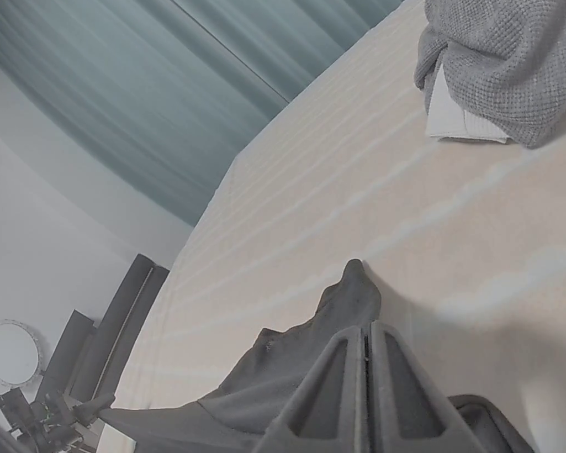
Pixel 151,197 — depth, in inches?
~102.1in
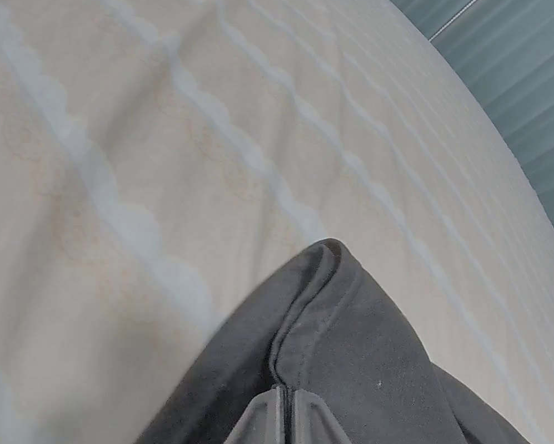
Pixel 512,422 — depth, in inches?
~7.5in
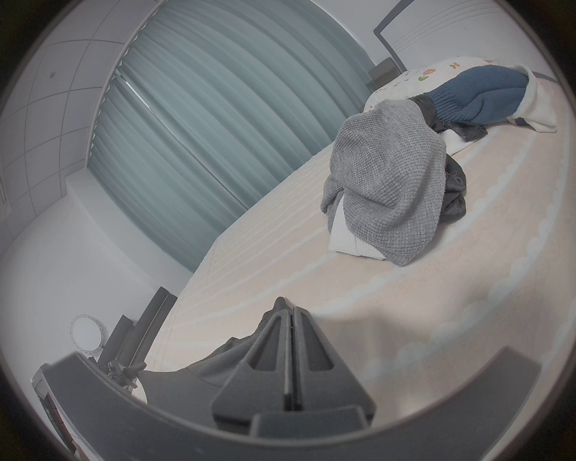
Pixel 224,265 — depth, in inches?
~24.1in
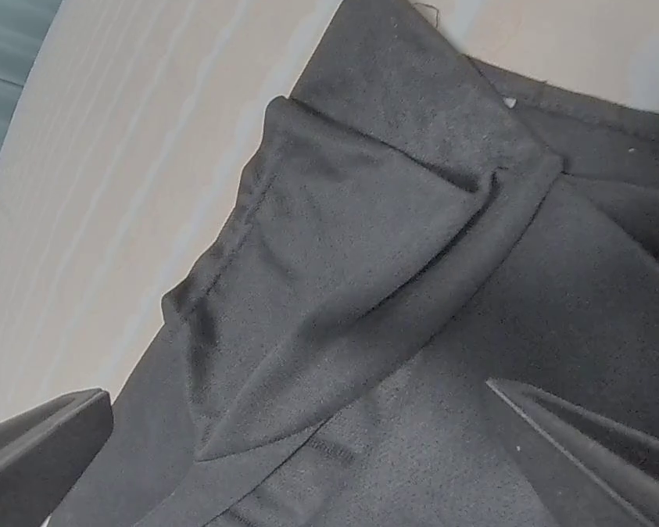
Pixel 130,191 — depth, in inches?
~12.0in
